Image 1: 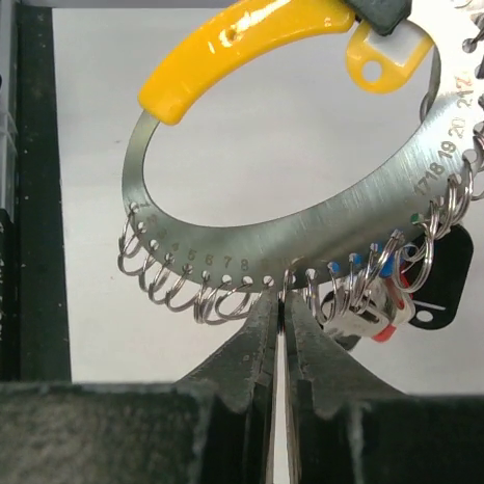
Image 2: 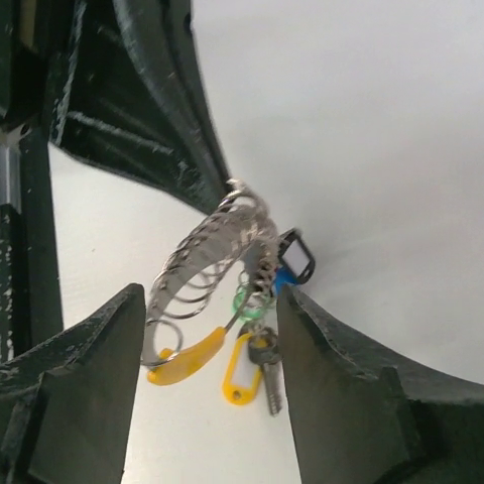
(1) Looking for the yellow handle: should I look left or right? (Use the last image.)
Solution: Left
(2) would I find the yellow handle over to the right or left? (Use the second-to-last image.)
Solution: Right
